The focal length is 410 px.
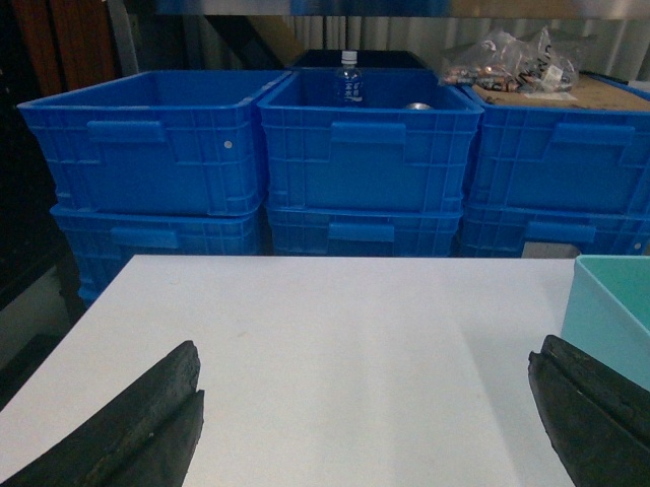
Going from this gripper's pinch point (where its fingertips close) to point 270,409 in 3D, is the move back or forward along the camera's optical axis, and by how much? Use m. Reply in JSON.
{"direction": "forward", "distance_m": 0.285}

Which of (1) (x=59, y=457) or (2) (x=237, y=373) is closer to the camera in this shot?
(1) (x=59, y=457)

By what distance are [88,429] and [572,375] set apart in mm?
94

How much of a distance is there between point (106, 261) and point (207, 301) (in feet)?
0.833

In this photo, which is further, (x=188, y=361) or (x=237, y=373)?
(x=237, y=373)

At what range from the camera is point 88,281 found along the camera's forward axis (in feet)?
2.299

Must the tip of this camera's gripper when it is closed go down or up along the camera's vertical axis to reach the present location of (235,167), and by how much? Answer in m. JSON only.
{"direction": "up", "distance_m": 0.143}

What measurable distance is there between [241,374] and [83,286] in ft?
1.548

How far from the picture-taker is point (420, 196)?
0.630 metres

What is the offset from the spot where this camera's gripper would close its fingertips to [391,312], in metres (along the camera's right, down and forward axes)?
(0.061, 0.051, 0.411)

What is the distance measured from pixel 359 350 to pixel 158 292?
0.914 feet

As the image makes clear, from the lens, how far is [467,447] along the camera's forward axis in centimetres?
35.0

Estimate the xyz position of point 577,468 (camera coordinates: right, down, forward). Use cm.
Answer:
(5.2, 4.6, 8.8)

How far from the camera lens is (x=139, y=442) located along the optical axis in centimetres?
7.6

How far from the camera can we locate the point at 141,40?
851 mm

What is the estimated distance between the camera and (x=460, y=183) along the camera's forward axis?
62.1cm

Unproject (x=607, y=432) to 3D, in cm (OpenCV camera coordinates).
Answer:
(5.2, 3.4, 7.9)

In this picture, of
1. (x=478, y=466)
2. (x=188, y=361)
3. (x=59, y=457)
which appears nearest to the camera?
(x=59, y=457)

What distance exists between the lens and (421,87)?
36.52 inches

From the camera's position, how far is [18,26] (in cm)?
82.0

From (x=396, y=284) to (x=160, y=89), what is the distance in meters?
0.700

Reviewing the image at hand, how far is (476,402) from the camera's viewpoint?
39.2 centimetres

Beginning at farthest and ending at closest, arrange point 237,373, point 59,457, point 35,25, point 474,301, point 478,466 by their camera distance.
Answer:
point 35,25, point 474,301, point 237,373, point 478,466, point 59,457

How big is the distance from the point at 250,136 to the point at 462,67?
1.494 feet

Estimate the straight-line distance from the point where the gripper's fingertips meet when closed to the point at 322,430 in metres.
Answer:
0.298

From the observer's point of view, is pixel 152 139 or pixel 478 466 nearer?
pixel 478 466

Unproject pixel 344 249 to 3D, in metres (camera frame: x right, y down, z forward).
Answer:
(0.015, -0.008, 0.677)
